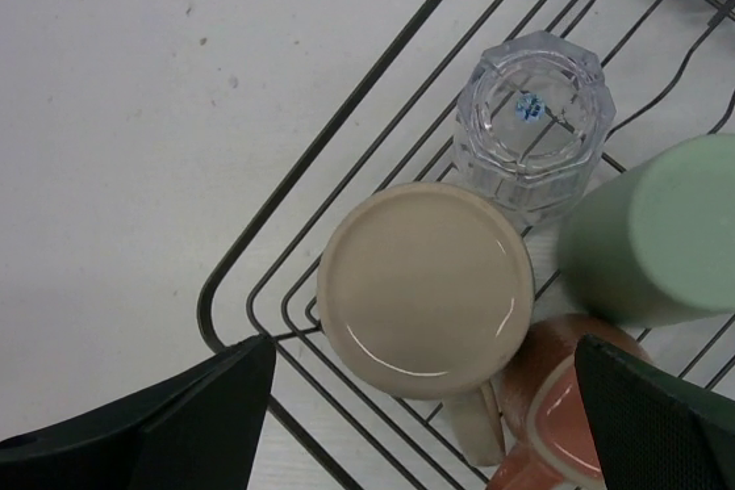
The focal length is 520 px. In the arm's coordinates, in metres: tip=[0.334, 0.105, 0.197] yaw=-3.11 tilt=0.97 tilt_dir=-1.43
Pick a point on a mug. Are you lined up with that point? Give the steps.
Mug: pixel (425, 289)
Spot straight below the gripper: (433, 334)
Gap right in the picture ≈ -0.003 m
Gap up in the picture ≈ 0.015 m
Picture right, in the arm's axes = (cos(yaw), sin(yaw)) = (cos(-3.11), sin(-3.11)) = (-1.000, -0.032)
Picture up, in the arm's axes = (-sin(yaw), cos(yaw)) = (0.032, -1.000)
Move = gap right × picture right + gap up × picture up = -0.003 × (-1.000, -0.032) + 0.015 × (0.032, -1.000) = (0.003, -0.015) m
Goal = tip + move = (0.334, 0.105) + (0.003, -0.015) = (0.337, 0.090) m
Distance to move = √(0.003² + (-0.015)²) = 0.015 m
Lined up (within 0.02 m)? 0.015 < 0.02, so yes
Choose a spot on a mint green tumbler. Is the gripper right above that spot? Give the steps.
Mint green tumbler: pixel (706, 230)
Spot straight below the gripper: (433, 334)
Gap right in the picture ≈ 0.089 m
Gap up in the picture ≈ 0.034 m
Picture right, in the arm's axes = (cos(yaw), sin(yaw)) = (cos(-3.11), sin(-3.11)) = (-1.000, -0.032)
Picture up, in the arm's axes = (-sin(yaw), cos(yaw)) = (0.032, -1.000)
Move = gap right × picture right + gap up × picture up = 0.089 × (-1.000, -0.032) + 0.034 × (0.032, -1.000) = (-0.088, -0.037) m
Goal = tip + move = (0.334, 0.105) + (-0.088, -0.037) = (0.246, 0.068) m
Distance to move = √((-0.088)² + (-0.037)²) = 0.095 m
Lined up (within 0.02 m)? 0.095 ≥ 0.02, so no
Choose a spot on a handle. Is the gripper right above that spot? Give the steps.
Handle: pixel (472, 411)
Spot straight below the gripper: (433, 334)
Gap right in the picture ≈ 0.008 m
Gap up in the picture ≈ -0.034 m
Picture right, in the arm's axes = (cos(yaw), sin(yaw)) = (cos(-3.11), sin(-3.11)) = (-1.000, -0.032)
Picture up, in the arm's axes = (-sin(yaw), cos(yaw)) = (0.032, -1.000)
Move = gap right × picture right + gap up × picture up = 0.008 × (-1.000, -0.032) + (-0.034) × (0.032, -1.000) = (-0.009, 0.034) m
Goal = tip + move = (0.334, 0.105) + (-0.009, 0.034) = (0.325, 0.139) m
Distance to move = √((-0.009)² + 0.034²) = 0.035 m
Lined up (within 0.02 m)? 0.035 ≥ 0.02, so no
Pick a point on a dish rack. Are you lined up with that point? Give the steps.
Dish rack: pixel (694, 66)
Spot straight below the gripper: (433, 334)
Gap right in the picture ≈ 0.140 m
Gap up in the picture ≈ 0.160 m
Picture right, in the arm's axes = (cos(yaw), sin(yaw)) = (cos(-3.11), sin(-3.11)) = (-1.000, -0.032)
Picture up, in the arm's axes = (-sin(yaw), cos(yaw)) = (0.032, -1.000)
Move = gap right × picture right + gap up × picture up = 0.140 × (-1.000, -0.032) + 0.160 × (0.032, -1.000) = (-0.135, -0.164) m
Goal = tip + move = (0.334, 0.105) + (-0.135, -0.164) = (0.199, -0.059) m
Distance to move = √((-0.135)² + (-0.164)²) = 0.212 m
Lined up (within 0.02 m)? 0.212 ≥ 0.02, so no
